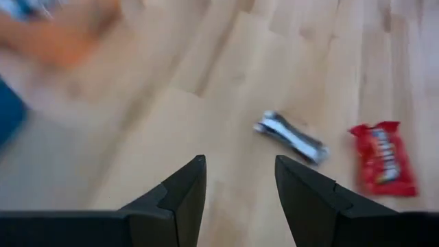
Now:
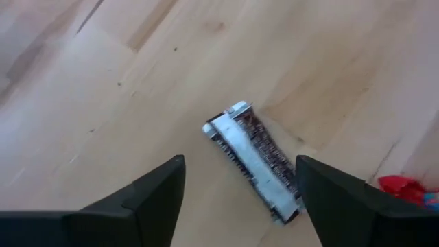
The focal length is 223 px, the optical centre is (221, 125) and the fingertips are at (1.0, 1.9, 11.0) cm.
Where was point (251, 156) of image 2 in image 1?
[289, 134]
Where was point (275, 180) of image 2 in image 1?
[303, 142]
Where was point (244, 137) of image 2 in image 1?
[283, 126]
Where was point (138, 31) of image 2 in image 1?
[198, 85]
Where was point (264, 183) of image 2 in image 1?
[299, 145]
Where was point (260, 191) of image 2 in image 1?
[299, 149]
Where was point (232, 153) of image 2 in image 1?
[281, 136]
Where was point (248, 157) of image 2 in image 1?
[288, 135]
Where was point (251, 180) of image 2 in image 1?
[292, 146]
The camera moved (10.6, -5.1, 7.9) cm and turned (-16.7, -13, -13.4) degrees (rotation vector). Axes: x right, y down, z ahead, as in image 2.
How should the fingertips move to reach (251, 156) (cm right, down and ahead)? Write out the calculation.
Same point in image 1: (289, 134)
Lens distortion: small
With the camera's turn undone = (289, 134) rotated by (16.7, 13, 13.4) degrees = (355, 90)
Shift in x = 355 - 251 = 104 px
Pixels from centre = 355 - 221 = 134 px
Depth = (focal length · move right - pixels from centre · move ahead) / shift = (223 · 10.6 - 134 · 7.9) / 104 = (2363.8 - 1058.6) / 104 = 1305.2 / 104 = 12.6 cm
Right of the camera = (x - centre x) · depth / focal length = (251 - 221) · 12.6 / 223 = 1.7 cm
Down from the camera = (y - centre y) · depth / focal length = (156 - 125) · 12.6 / 223 = 1.8 cm
Offset = (right, down, depth) - fingertips = (1.7, 1.8, 12.6) - (1.0, 1.9, 11.0) = (0.7, -0.1, 1.6) cm
Would the fingertips close on that exact spot? no
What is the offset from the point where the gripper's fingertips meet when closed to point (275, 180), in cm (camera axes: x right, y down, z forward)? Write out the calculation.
Same point in image 1: (303, 142)
Lens distortion: small
With the camera's turn undone = (303, 142) rotated by (16.7, 13, 13.4) degrees = (368, 102)
Shift in x = 368 - 275 = 93 px
Pixels from centre = 368 - 221 = 147 px
Depth = (focal length · move right - pixels from centre · move ahead) / shift = (223 · 10.6 - 147 · 7.9) / 93 = (2363.8 - 1161.3) / 93 = 1202.5 / 93 = 12.9 cm
Right of the camera = (x - centre x) · depth / focal length = (275 - 221) · 12.9 / 223 = 3.1 cm
Down from the camera = (y - centre y) · depth / focal length = (180 - 125) · 12.9 / 223 = 3.2 cm
Offset = (right, down, depth) - fingertips = (3.1, 3.2, 12.9) - (1.0, 1.9, 11.0) = (2.1, 1.3, 1.9) cm
Would the fingertips close on that exact spot? no
